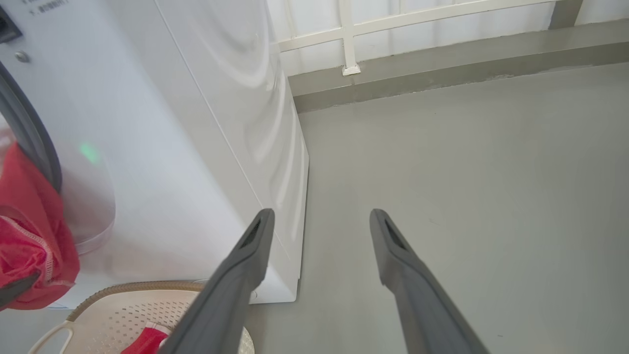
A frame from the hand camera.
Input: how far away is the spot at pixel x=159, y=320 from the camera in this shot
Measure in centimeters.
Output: 38.0 cm
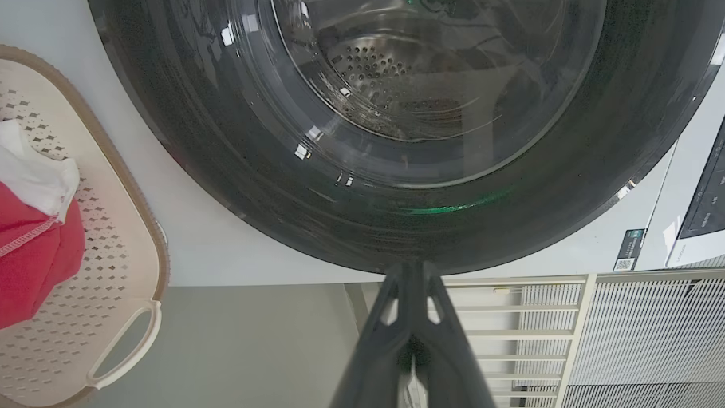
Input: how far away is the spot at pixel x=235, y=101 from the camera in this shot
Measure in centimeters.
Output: 35.1 cm
